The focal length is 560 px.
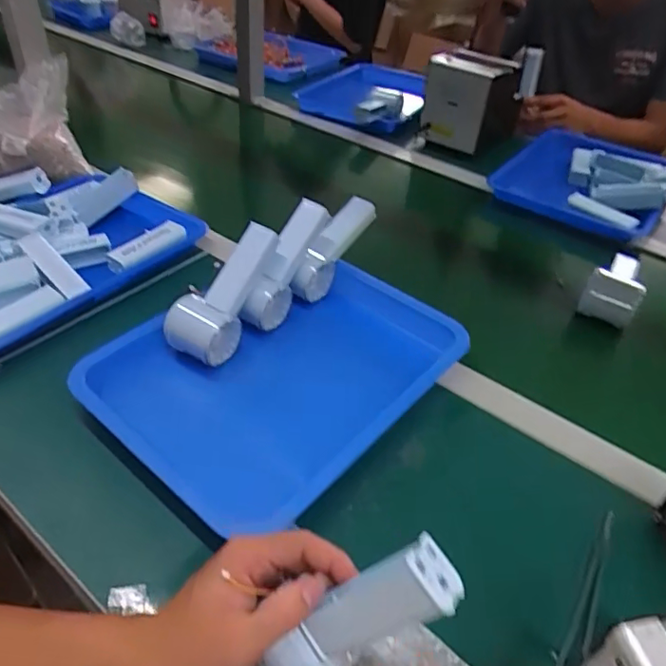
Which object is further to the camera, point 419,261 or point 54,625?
point 419,261

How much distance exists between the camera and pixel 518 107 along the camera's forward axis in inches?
44.28

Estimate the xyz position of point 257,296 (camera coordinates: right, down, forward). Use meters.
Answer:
(-0.079, -0.039, 0.592)

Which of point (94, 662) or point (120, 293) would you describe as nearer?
point (94, 662)

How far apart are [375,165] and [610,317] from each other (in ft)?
1.861

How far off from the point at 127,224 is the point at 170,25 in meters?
0.990

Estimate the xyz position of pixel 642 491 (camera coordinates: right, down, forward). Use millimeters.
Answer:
(261, 133, 477)

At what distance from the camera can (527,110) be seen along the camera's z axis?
113.1 centimetres

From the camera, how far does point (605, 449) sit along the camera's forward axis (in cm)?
51.1

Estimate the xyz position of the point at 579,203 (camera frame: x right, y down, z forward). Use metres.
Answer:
(0.369, -0.194, 0.838)

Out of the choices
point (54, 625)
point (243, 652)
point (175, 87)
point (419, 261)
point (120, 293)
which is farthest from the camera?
point (175, 87)

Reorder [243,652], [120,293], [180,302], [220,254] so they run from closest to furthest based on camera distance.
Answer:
1. [243,652]
2. [180,302]
3. [120,293]
4. [220,254]

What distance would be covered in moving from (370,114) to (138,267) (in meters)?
0.579

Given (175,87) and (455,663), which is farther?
(175,87)

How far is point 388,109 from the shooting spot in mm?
1086

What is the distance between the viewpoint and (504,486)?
0.490m

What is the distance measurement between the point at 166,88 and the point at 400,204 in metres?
0.875

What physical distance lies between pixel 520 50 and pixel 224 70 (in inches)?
27.08

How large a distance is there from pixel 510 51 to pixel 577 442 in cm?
94.0

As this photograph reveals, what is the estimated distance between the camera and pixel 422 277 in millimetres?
1205

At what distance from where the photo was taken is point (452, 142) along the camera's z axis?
1.013 meters

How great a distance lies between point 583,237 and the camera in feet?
2.927

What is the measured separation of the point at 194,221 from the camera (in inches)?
29.37
